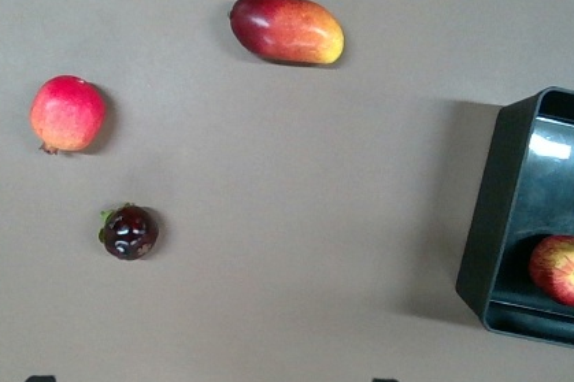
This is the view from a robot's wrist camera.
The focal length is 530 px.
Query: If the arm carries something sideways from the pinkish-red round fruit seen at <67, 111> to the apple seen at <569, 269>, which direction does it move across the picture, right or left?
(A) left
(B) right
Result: B
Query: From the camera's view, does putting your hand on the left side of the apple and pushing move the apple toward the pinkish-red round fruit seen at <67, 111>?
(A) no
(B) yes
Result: A
